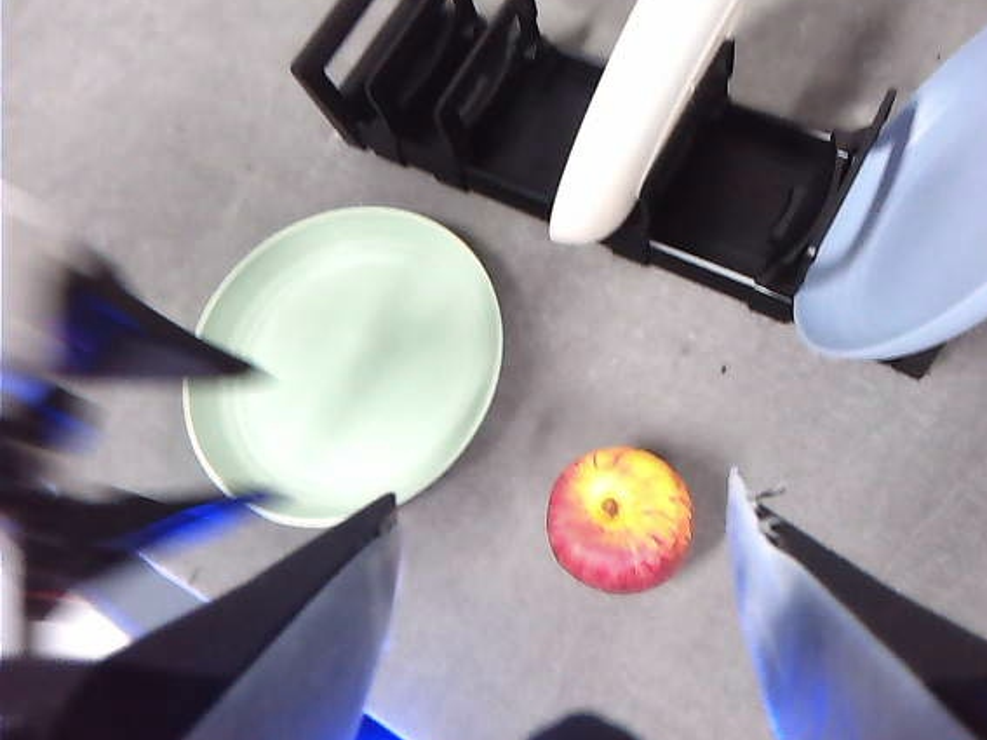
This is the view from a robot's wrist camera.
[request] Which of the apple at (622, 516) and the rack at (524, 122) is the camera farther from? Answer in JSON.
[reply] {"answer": "rack"}
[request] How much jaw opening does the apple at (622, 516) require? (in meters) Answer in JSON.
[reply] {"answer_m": 0.069}
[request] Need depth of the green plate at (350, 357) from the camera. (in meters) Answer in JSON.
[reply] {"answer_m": 0.485}
